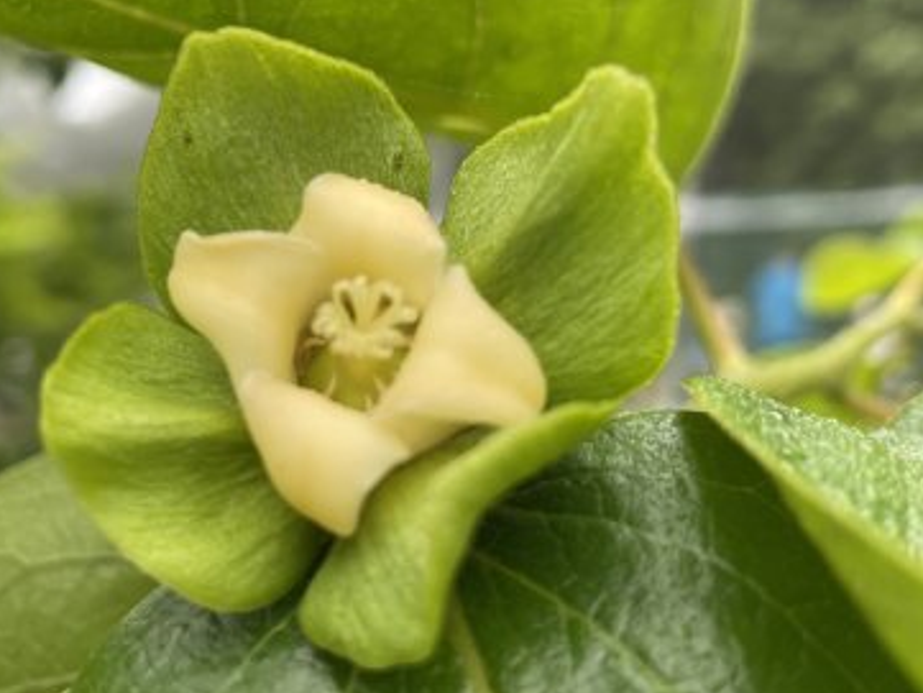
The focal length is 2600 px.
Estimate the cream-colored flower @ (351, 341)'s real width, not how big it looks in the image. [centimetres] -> Approximately 2.2 cm
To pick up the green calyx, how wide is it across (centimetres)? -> Approximately 3.9 cm
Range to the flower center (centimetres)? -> Approximately 15.1 cm
